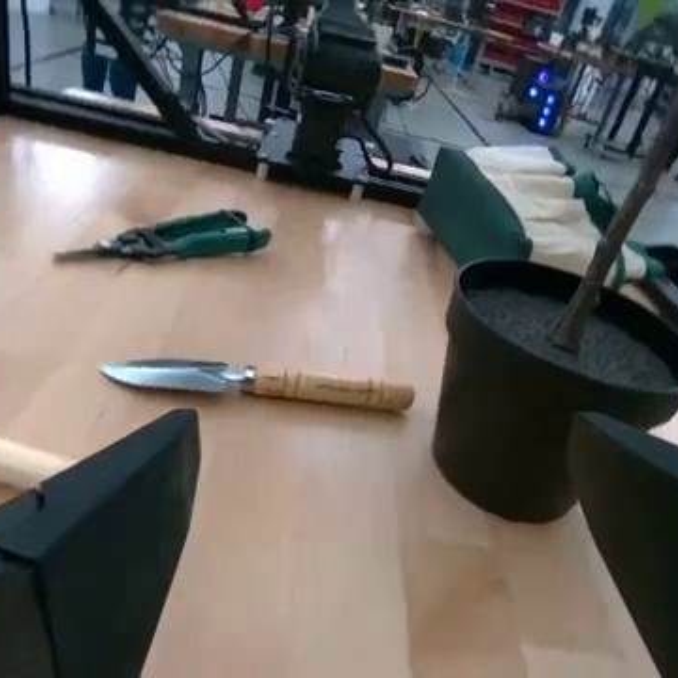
Query: what's the forward distance to the plant pot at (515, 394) from the fingertips along the tool axis
In m, please. Reply in plain English.
Result: Something like 0.141 meters.
Query: How far across, left or right, is the plant pot from the jaws (m)? Reply in plain English.
Result: 0.066 meters right to line up with the plant pot.
